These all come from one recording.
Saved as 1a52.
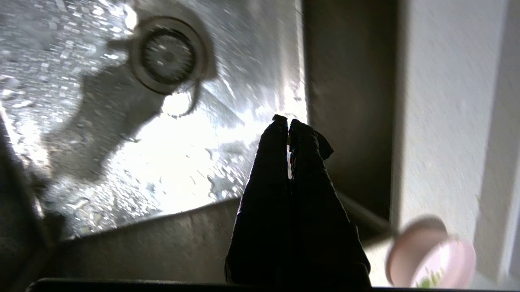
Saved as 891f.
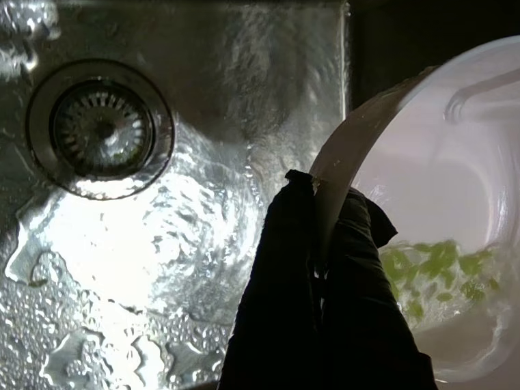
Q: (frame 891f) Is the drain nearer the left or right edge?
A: left
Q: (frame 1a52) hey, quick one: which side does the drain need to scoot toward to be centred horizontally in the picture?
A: right
